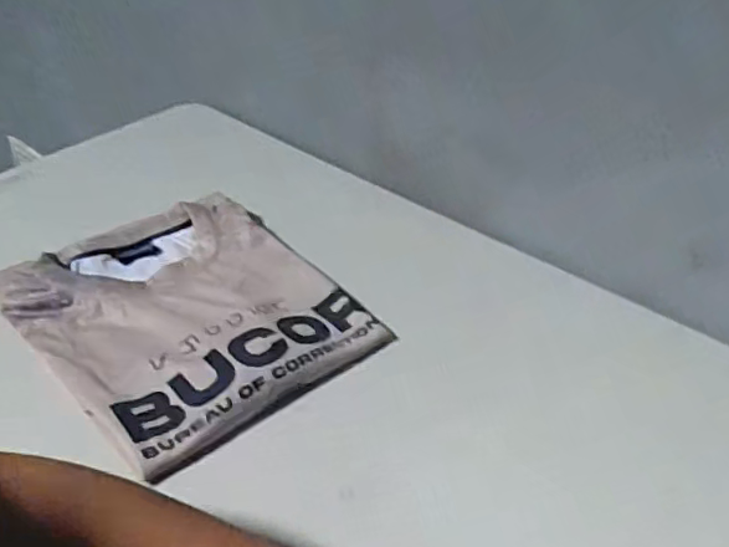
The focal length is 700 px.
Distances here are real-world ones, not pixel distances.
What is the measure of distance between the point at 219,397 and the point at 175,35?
713mm

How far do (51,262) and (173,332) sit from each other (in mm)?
153

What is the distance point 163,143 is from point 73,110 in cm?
56.7

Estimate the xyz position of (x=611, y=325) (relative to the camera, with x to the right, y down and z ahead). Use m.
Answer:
(0.248, 0.052, 0.697)

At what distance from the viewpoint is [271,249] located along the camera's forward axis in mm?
727

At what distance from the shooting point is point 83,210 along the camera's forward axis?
1.087 m

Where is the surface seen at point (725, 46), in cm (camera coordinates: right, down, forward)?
(29.9, -18.8, 57.3)

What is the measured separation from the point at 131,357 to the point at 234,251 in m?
0.170

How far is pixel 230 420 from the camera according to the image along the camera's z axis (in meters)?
0.542

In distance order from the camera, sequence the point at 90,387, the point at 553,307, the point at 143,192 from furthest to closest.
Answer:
1. the point at 143,192
2. the point at 553,307
3. the point at 90,387

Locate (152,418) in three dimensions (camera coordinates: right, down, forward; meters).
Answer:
(-0.165, 0.113, 0.549)

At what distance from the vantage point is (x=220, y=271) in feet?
2.224

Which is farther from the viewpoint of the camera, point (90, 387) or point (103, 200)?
point (103, 200)

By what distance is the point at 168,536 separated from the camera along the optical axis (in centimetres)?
37.8

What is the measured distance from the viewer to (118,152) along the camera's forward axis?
1003 mm

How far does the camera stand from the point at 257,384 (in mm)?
562

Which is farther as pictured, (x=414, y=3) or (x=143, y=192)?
(x=143, y=192)

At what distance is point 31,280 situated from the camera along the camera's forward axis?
64.6cm

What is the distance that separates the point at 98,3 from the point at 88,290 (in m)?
0.673

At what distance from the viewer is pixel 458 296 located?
0.799 metres

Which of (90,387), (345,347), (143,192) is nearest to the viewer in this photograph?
(90,387)

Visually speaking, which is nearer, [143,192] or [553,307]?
[553,307]

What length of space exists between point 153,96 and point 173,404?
33.95 inches
